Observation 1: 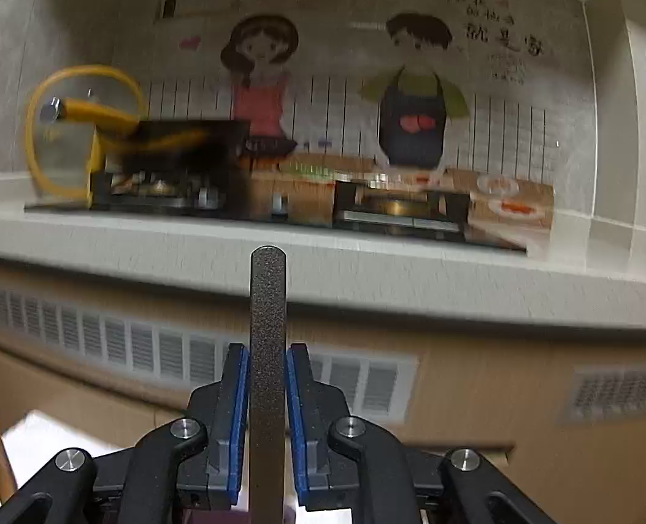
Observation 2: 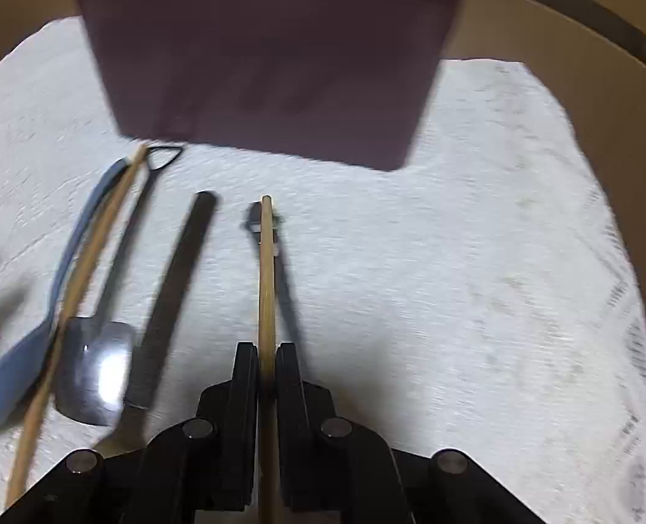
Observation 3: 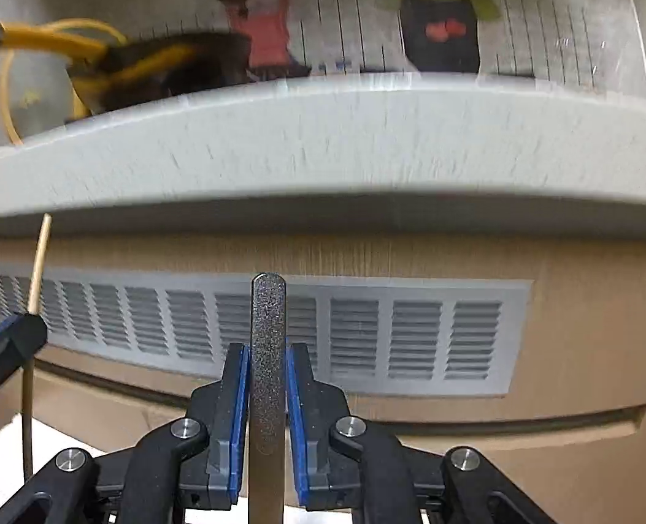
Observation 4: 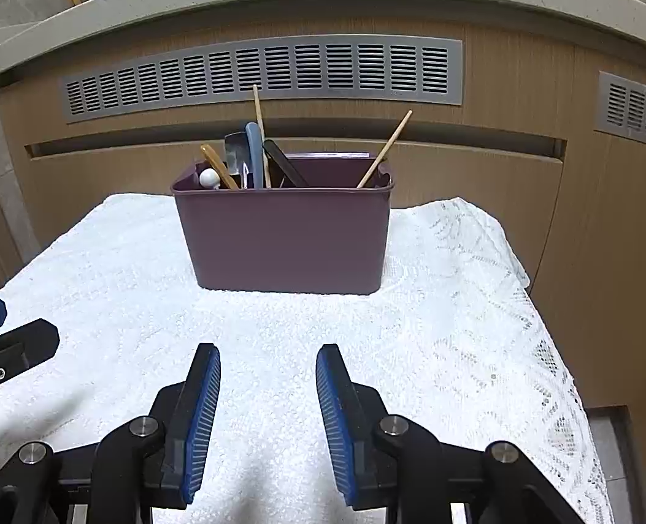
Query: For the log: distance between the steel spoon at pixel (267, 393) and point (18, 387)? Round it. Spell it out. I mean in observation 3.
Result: forty-two centimetres
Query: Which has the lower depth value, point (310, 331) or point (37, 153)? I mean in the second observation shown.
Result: point (310, 331)
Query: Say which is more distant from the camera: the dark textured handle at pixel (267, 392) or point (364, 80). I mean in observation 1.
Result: point (364, 80)
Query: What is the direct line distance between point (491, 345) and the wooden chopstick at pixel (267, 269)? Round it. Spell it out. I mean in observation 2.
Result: ten centimetres
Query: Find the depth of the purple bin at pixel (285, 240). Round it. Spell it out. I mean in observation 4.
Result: thirty-two centimetres
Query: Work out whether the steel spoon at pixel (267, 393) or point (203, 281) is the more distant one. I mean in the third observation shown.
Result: point (203, 281)
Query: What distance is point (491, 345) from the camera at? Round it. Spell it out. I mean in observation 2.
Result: fifteen centimetres
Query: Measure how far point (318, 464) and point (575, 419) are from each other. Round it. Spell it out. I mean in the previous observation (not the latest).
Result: twenty-eight centimetres
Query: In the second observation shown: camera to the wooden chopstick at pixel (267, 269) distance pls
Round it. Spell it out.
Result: fifteen centimetres
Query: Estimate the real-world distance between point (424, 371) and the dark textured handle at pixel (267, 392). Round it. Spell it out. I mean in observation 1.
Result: twenty-nine centimetres
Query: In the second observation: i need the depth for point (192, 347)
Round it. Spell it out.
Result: fourteen centimetres
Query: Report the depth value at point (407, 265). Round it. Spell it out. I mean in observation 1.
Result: thirty-one centimetres
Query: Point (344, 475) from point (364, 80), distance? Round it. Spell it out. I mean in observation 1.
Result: ninety-three centimetres
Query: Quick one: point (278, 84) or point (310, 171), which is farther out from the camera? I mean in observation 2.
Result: point (310, 171)
